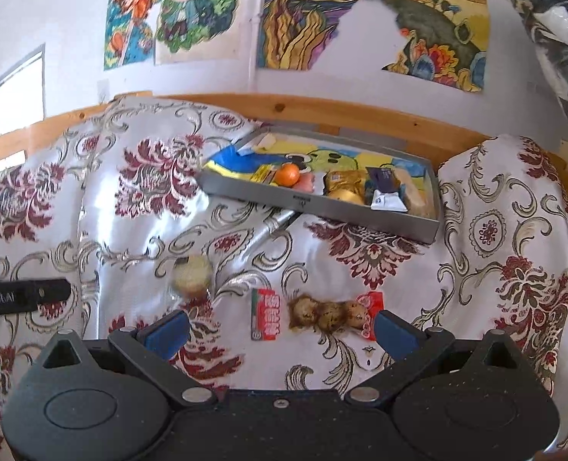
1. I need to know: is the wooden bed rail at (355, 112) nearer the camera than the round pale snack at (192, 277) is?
no
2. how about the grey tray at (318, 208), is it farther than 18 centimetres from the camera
yes
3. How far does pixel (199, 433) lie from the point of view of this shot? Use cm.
about 4 centimetres
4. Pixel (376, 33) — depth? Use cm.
about 49 centimetres
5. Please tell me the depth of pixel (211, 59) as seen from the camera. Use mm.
about 611 millimetres
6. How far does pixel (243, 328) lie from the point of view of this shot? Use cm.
about 29 centimetres
